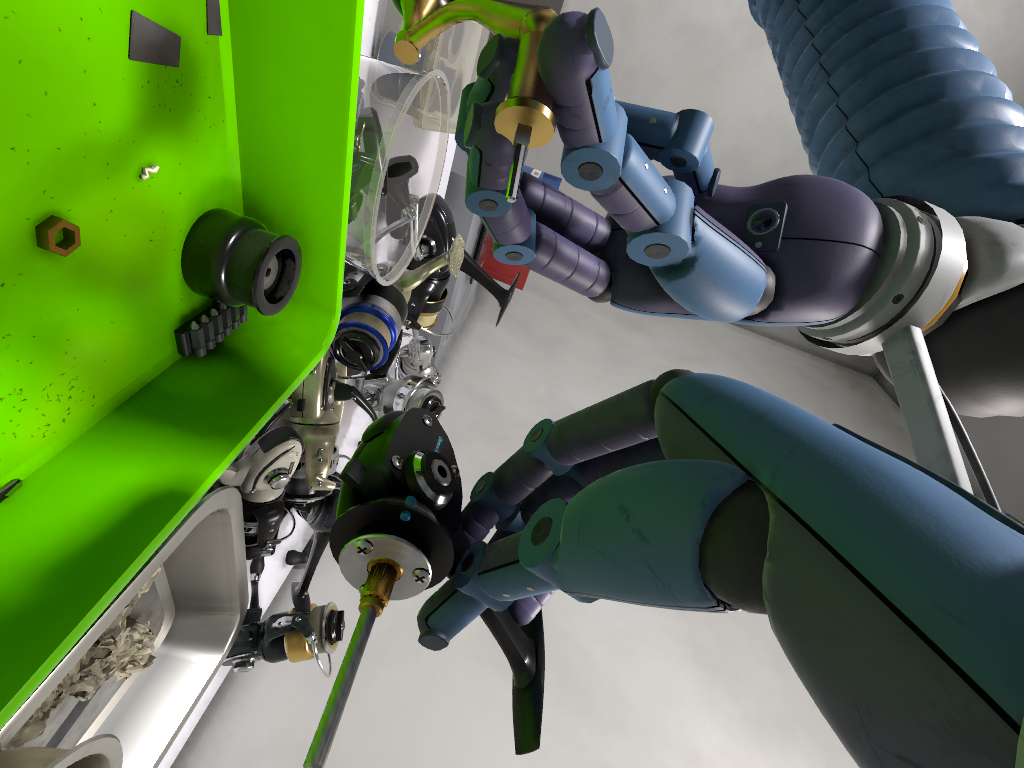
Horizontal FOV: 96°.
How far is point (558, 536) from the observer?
118 millimetres

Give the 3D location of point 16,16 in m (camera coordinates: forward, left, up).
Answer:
(0.132, 0.141, 0.105)

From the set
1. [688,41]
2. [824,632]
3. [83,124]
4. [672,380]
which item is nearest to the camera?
[824,632]

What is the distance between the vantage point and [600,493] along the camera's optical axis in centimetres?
10.2

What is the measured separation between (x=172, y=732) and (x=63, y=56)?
39.2 cm

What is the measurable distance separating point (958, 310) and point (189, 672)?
0.507 m

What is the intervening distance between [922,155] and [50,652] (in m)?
0.412

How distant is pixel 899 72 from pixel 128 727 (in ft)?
1.975

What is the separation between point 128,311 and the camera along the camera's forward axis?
0.208 meters

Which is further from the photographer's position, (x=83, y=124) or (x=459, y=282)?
(x=459, y=282)

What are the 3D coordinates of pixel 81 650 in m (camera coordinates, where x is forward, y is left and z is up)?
(0.190, 0.177, -0.109)

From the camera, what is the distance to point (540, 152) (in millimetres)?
1735

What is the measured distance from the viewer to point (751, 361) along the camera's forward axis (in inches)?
68.70

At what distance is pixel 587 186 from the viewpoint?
0.134 meters

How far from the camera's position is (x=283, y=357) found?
11.32 inches

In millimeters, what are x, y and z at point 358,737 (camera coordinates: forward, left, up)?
(529, 175, -403)

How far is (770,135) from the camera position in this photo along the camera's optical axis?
159.6 centimetres

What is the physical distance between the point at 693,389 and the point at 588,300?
64.76 inches

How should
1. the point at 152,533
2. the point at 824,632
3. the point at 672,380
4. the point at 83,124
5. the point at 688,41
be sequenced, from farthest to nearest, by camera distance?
the point at 688,41 → the point at 152,533 → the point at 83,124 → the point at 672,380 → the point at 824,632

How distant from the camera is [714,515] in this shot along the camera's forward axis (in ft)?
0.266

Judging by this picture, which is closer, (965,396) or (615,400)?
(615,400)

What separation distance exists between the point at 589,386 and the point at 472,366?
0.328 meters
